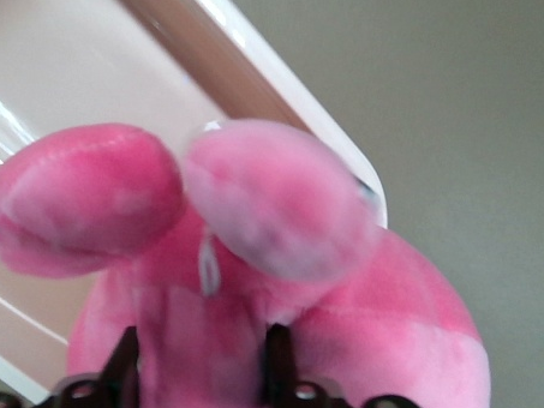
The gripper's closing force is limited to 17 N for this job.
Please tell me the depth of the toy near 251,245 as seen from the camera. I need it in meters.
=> ~0.144 m.
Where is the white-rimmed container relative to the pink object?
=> Under and behind it
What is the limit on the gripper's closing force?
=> The gripper's closing force is limited to 17 N.
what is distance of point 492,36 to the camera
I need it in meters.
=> ~0.389 m.
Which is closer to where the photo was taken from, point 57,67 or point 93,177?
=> Point 93,177.
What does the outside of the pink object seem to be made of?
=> Soft plush fabric
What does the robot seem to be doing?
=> Handling a pink plush toy
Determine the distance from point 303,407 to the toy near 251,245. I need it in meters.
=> ~0.049 m.
